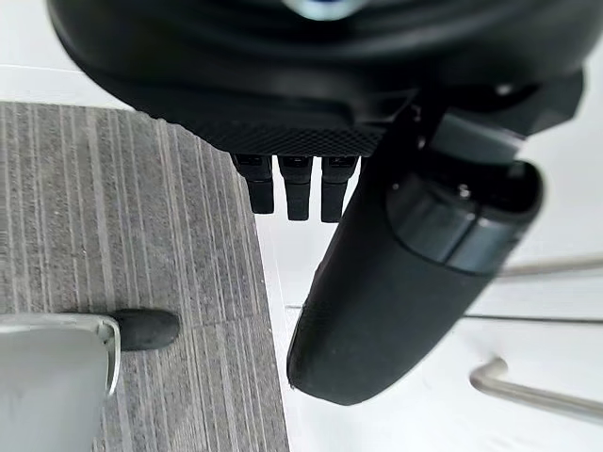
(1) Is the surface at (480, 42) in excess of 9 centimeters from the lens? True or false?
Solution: False
